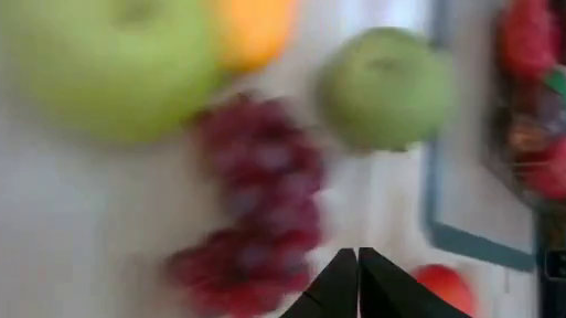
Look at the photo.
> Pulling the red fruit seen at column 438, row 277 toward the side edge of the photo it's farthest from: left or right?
Left
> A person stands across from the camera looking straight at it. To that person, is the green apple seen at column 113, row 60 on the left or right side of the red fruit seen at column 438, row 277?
Right
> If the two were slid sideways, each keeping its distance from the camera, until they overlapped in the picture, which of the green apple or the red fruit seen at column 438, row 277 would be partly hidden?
The red fruit
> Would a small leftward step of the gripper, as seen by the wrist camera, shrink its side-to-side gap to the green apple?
Yes
